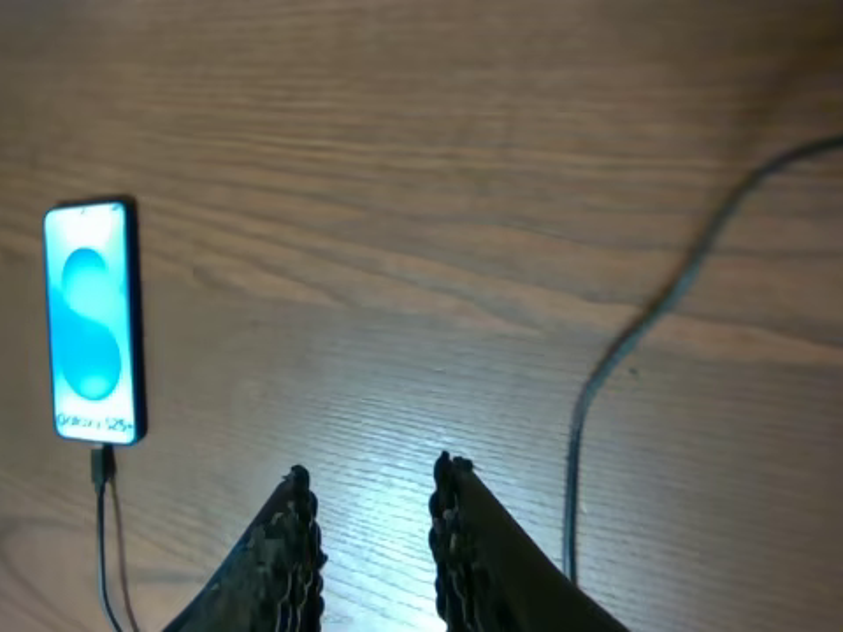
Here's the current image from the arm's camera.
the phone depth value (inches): 14.7
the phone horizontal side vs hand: left
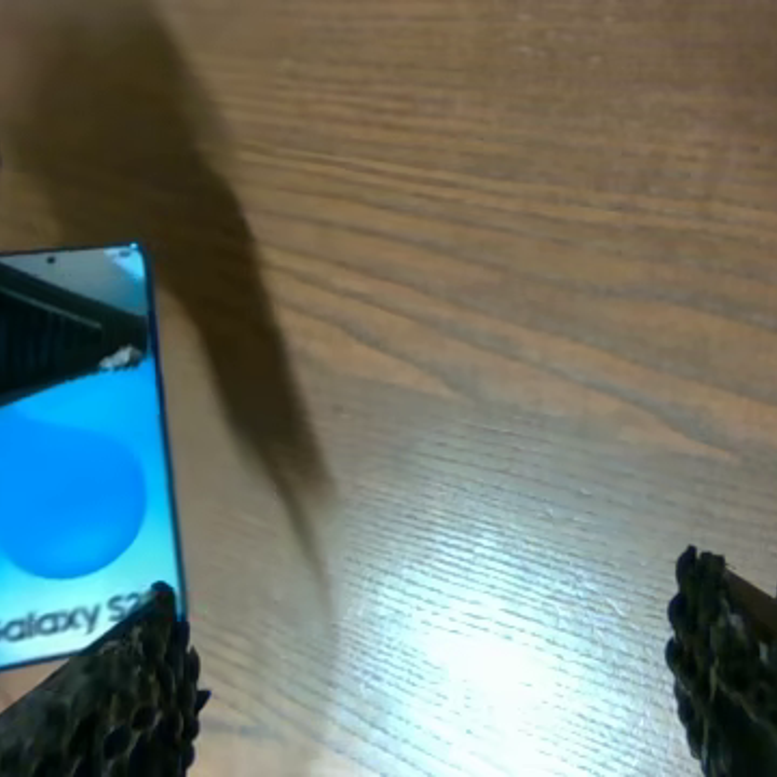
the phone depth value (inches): 10.1
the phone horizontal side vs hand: left
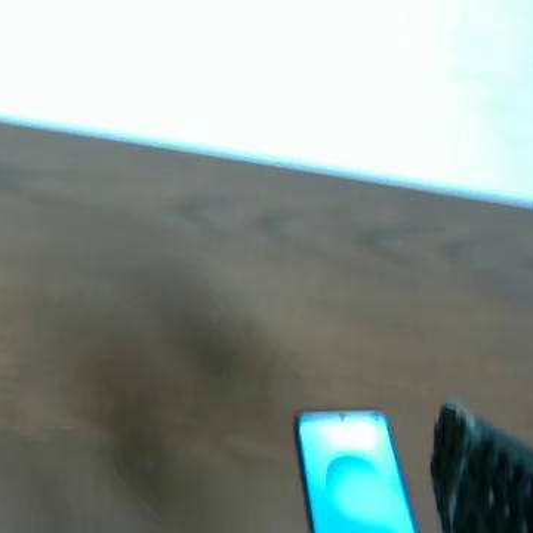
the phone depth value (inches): 13.6
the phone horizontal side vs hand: right
